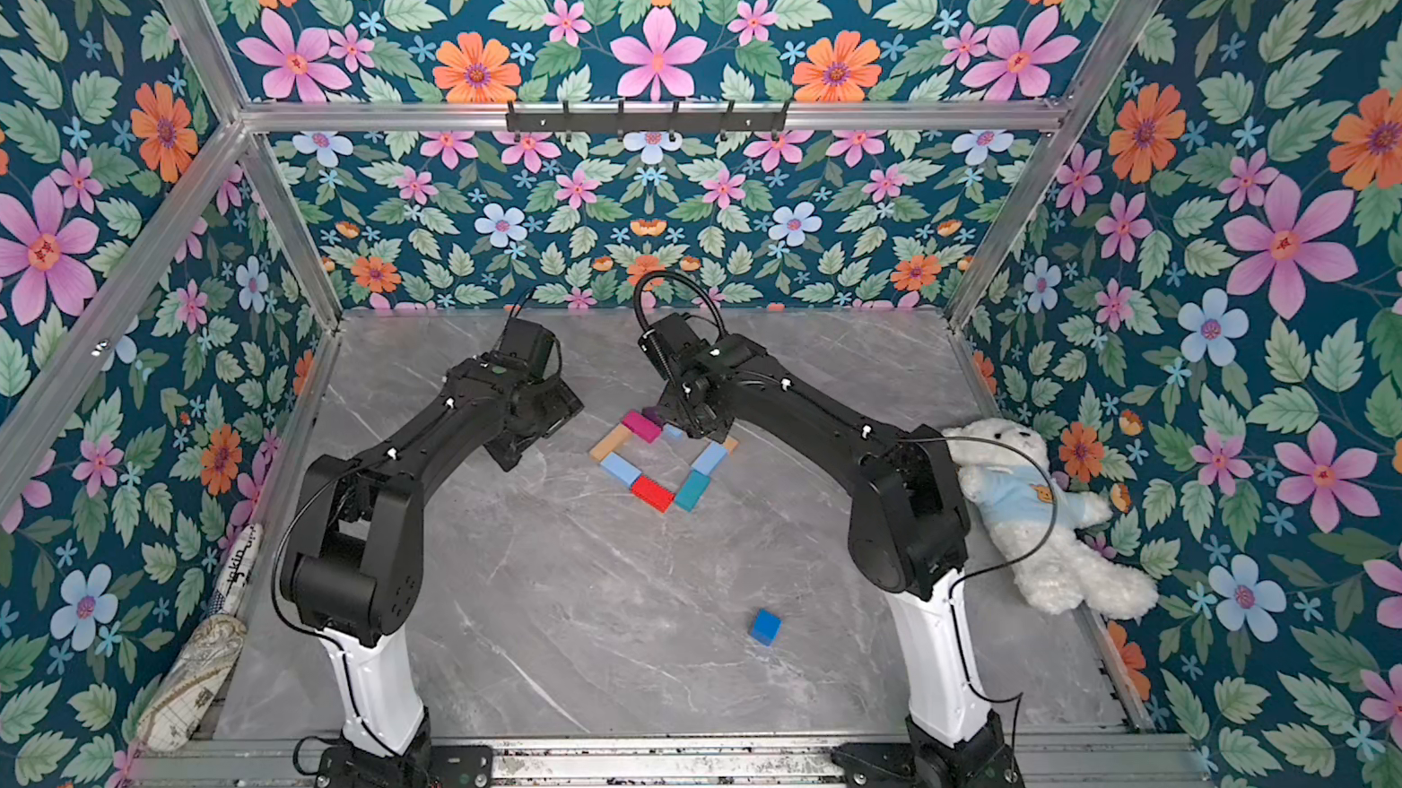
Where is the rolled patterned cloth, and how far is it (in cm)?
(182, 705), 77.9 cm
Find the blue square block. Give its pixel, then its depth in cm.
(765, 628), 85.1 cm
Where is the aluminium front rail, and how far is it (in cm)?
(1132, 778), 76.4 cm
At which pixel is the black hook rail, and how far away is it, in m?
(675, 120), 0.934 m
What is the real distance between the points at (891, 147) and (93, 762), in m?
1.292
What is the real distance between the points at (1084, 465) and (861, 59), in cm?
66.4
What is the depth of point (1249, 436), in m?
0.713
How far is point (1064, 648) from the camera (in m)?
0.847
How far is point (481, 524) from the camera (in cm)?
96.5
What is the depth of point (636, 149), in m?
1.009
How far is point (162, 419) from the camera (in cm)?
83.8
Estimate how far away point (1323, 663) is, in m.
0.639
